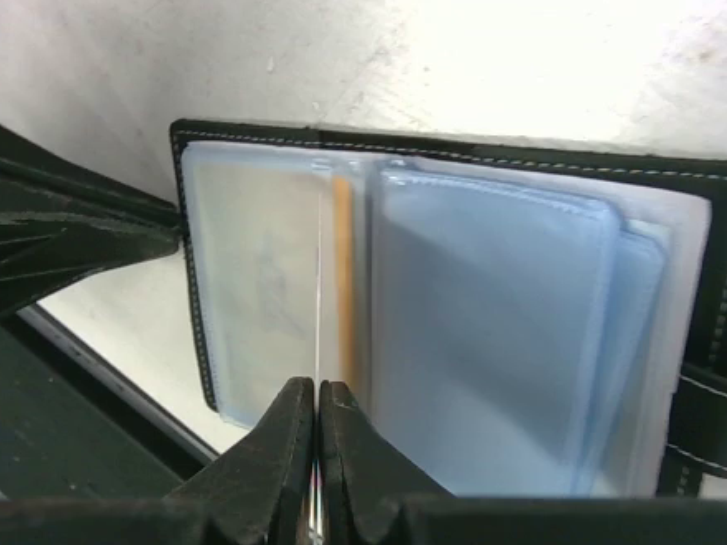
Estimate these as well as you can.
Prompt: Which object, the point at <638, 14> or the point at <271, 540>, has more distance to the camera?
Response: The point at <638, 14>

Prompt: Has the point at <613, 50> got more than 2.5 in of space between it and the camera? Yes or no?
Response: Yes

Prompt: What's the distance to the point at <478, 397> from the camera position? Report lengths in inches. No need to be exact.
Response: Around 6 in

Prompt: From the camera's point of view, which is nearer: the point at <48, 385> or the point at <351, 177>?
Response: The point at <351, 177>

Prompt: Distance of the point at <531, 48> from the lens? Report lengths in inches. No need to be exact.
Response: Around 6 in

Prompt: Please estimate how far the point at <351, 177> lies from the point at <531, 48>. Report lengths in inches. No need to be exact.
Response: Around 2 in

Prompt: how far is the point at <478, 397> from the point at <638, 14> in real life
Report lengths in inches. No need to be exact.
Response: Around 4 in

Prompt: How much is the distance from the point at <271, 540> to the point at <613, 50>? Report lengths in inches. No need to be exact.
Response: Around 5 in

